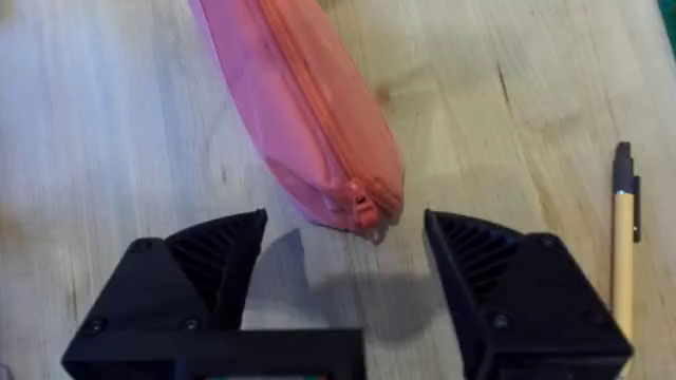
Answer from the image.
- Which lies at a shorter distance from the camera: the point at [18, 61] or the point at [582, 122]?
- the point at [582, 122]
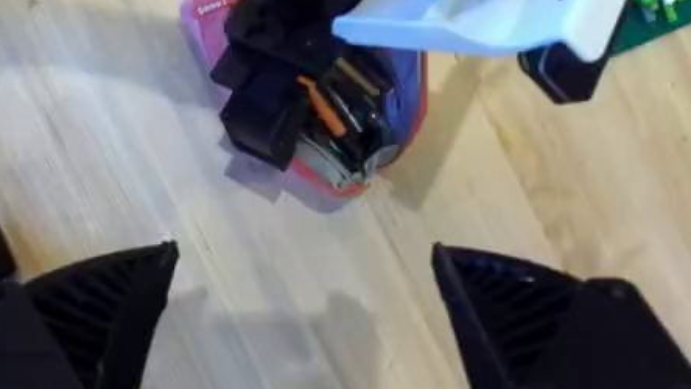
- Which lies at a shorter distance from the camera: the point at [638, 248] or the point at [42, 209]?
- the point at [42, 209]
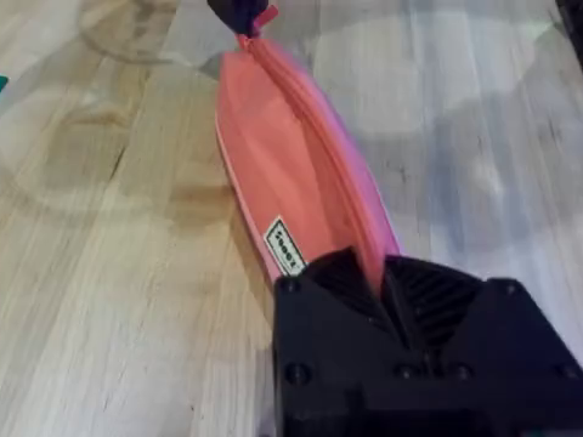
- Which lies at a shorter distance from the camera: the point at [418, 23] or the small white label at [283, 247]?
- the small white label at [283, 247]
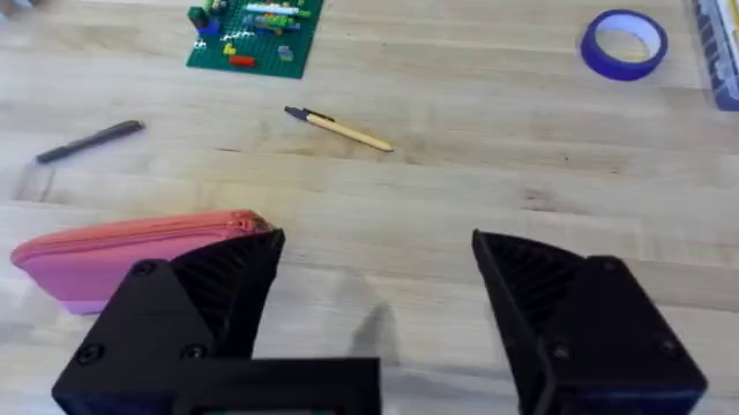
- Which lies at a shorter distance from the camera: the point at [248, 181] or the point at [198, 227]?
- the point at [198, 227]
